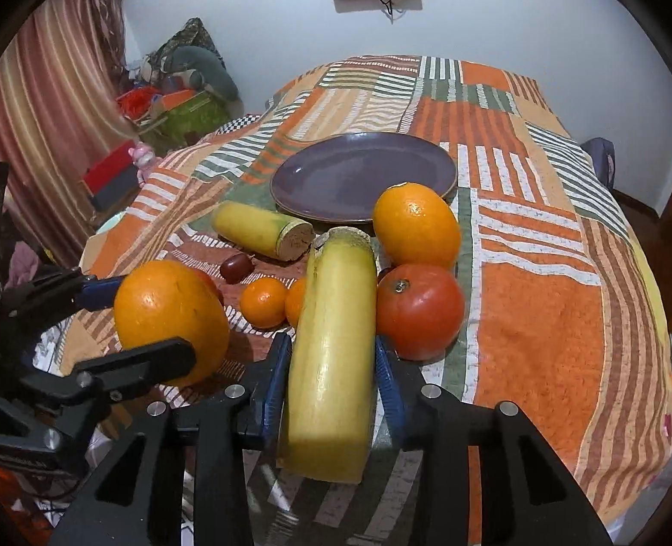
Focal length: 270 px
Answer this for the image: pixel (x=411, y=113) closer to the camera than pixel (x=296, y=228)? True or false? false
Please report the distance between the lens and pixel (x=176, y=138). Roughly 115 centimetres.
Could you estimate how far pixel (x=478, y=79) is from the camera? 41 centimetres from the camera.
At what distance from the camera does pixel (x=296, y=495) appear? 9 centimetres, roughly.
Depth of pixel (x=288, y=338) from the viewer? Its depth is about 11 centimetres.
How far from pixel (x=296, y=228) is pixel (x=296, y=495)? The distance is about 17 centimetres.
